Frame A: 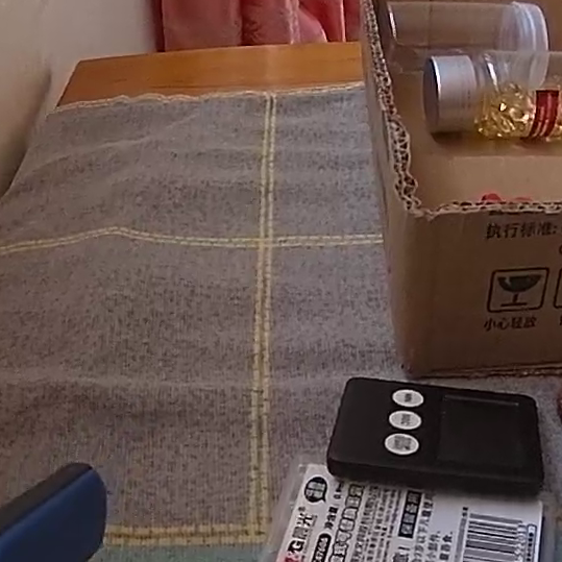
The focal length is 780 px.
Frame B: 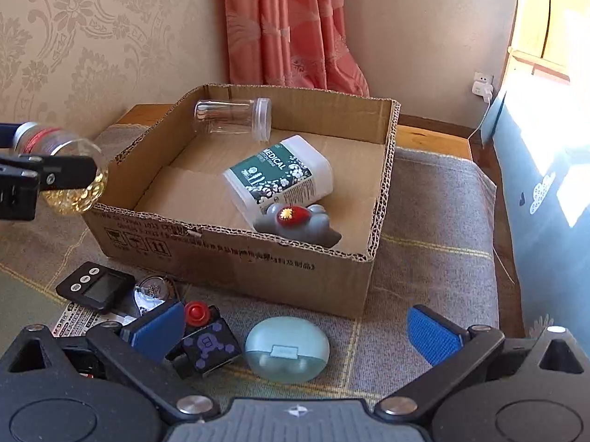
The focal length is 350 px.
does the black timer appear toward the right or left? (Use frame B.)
Left.
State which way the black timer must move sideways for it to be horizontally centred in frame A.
Left.
